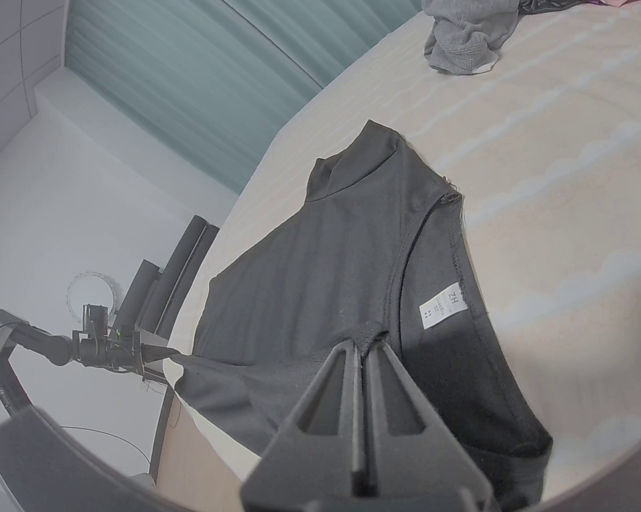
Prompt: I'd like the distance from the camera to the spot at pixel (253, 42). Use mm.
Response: 1156 mm

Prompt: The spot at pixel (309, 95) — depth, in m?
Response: 1.425 m

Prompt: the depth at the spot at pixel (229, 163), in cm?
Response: 224.0 cm

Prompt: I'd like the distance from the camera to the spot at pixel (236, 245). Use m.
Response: 0.647 m

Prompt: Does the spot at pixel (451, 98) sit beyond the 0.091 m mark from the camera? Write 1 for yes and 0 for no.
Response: 1

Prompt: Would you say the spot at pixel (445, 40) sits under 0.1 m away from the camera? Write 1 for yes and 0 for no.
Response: 0

